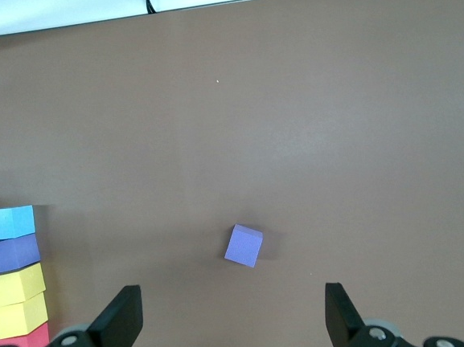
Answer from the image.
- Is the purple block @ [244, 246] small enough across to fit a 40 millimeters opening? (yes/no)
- No.
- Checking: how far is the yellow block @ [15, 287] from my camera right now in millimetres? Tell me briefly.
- 603 millimeters from the camera.
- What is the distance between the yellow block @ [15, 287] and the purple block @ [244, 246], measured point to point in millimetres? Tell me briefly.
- Roughly 456 millimeters.
